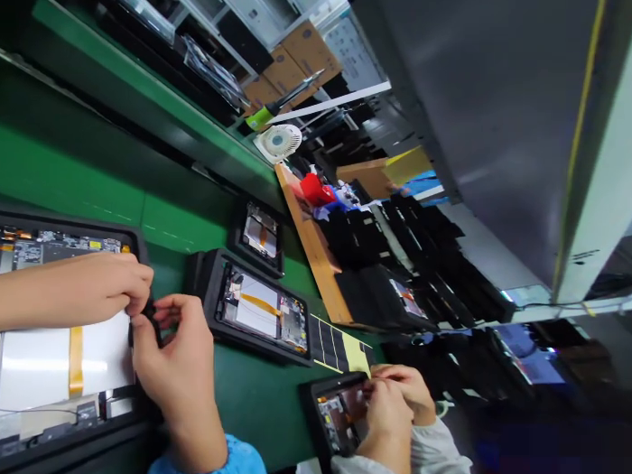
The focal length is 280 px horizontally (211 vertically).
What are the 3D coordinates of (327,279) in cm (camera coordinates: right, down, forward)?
(2.4, 14.3, 75.1)

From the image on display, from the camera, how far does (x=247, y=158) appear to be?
0.96 m

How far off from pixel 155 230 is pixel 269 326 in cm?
25.0

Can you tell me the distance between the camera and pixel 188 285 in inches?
13.17

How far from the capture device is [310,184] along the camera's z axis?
44.10 inches

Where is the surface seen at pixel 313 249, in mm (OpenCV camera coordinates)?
(-10, 48, 822)

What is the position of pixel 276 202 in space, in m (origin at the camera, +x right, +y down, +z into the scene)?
(-0.120, -0.138, 0.892)

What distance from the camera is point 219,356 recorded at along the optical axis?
0.35 metres

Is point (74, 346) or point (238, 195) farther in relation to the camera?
point (238, 195)

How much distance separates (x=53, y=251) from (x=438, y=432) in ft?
2.92

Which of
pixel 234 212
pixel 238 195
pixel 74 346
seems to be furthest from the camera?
pixel 238 195

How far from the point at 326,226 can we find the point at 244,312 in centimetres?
62.4

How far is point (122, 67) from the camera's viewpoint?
55.6 cm

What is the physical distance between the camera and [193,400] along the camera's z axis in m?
0.18

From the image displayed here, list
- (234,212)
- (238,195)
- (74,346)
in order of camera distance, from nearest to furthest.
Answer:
1. (74,346)
2. (234,212)
3. (238,195)

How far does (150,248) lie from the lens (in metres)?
0.33

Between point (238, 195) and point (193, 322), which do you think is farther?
point (238, 195)

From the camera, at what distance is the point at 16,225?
16.2cm

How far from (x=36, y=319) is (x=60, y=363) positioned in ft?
0.21

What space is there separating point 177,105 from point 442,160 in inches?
35.90

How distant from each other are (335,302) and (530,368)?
102.7 centimetres

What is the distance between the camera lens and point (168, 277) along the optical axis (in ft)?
1.09
